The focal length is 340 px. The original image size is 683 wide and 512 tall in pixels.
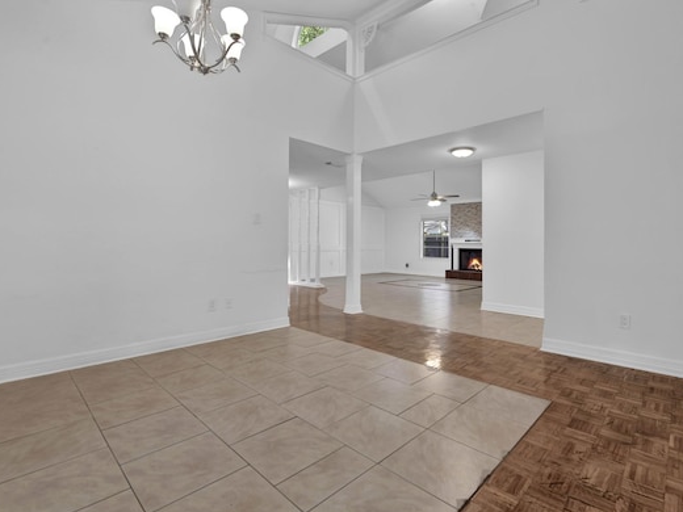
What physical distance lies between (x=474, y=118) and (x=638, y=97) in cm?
139

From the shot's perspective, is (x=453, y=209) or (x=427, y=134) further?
(x=453, y=209)

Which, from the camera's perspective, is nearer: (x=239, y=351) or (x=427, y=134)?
(x=239, y=351)

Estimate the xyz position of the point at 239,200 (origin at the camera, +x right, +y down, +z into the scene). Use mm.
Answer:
(-1116, -619, 3835)

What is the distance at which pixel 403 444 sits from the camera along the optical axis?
1.70 metres

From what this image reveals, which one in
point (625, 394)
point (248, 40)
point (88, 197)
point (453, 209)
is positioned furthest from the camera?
point (453, 209)

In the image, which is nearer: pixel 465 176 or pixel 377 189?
pixel 465 176

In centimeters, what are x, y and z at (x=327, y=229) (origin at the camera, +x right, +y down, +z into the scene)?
(-39, -84, 1068)

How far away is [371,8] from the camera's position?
4572 mm

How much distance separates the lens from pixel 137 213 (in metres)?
3.20

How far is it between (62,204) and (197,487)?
2.58 m

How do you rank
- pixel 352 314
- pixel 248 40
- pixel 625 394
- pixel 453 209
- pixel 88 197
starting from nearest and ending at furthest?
1. pixel 625 394
2. pixel 88 197
3. pixel 248 40
4. pixel 352 314
5. pixel 453 209

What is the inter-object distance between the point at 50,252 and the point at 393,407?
114 inches

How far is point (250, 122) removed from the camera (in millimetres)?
3893

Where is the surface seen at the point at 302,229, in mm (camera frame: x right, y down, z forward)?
(-925, -664, 8433)

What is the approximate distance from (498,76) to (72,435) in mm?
4424

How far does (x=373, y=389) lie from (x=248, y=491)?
114 cm

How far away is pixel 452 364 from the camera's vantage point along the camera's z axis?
2848 mm

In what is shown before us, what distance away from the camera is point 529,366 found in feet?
9.02

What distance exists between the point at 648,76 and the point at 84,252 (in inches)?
191

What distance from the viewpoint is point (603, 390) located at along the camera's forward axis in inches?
89.1

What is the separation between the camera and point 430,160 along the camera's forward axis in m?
5.12

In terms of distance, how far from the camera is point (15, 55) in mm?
2701
